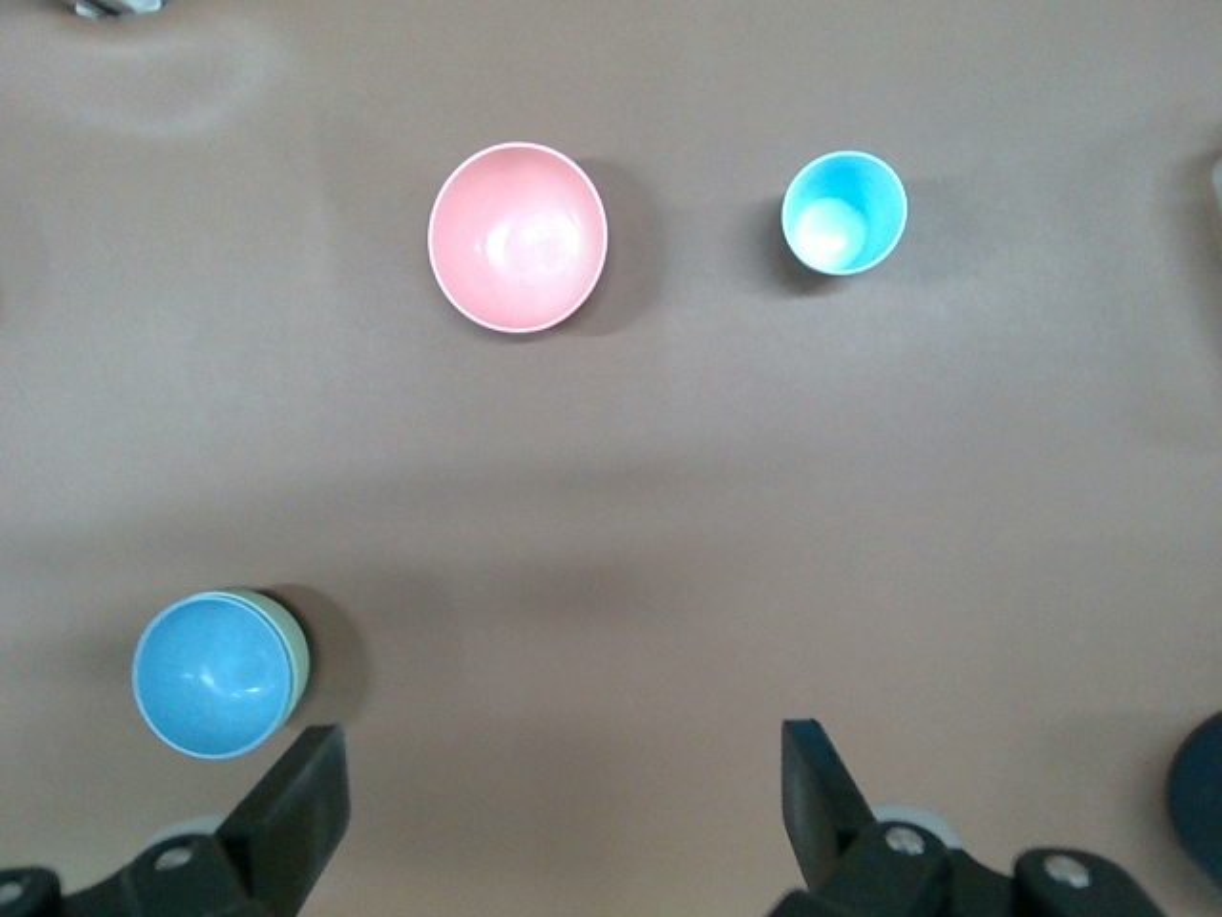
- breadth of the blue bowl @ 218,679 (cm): 14
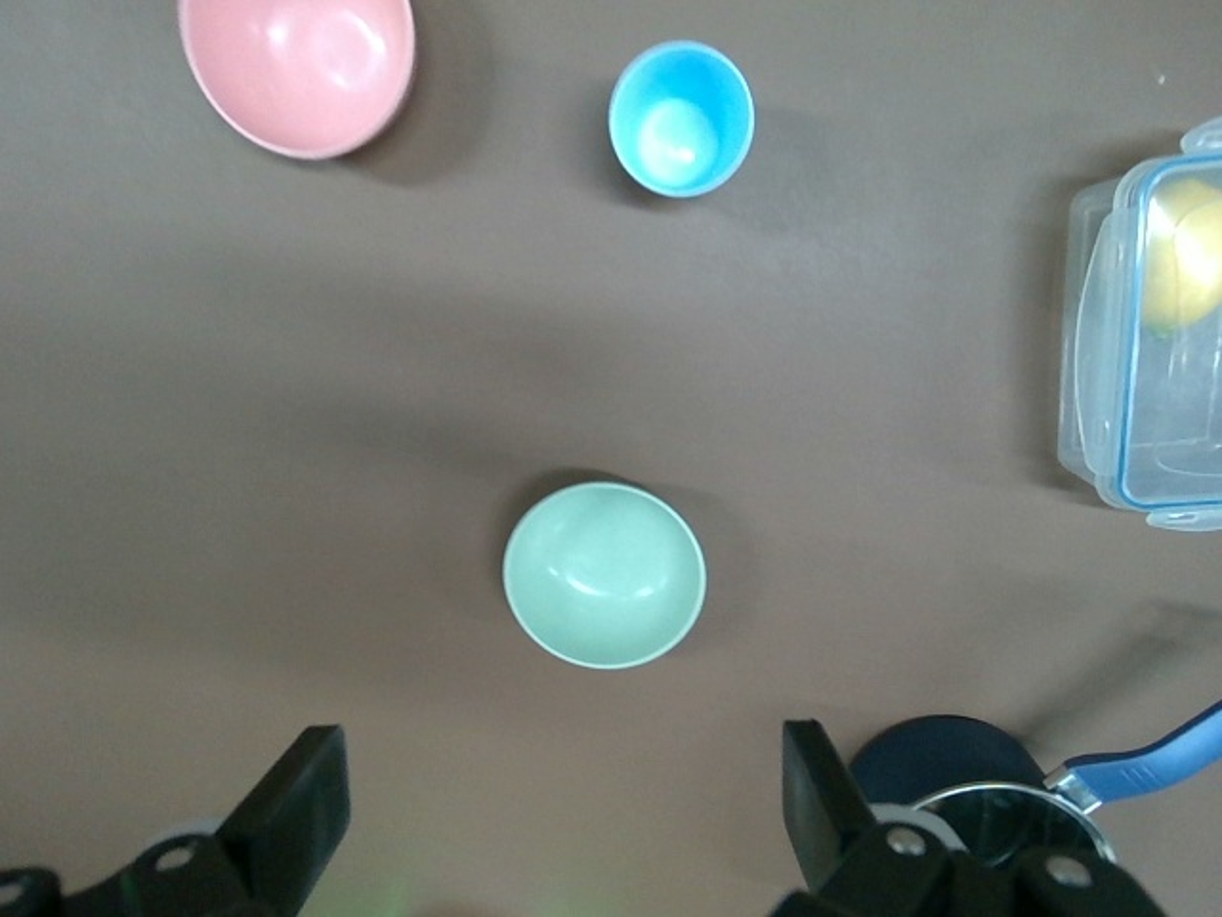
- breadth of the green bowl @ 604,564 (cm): 14
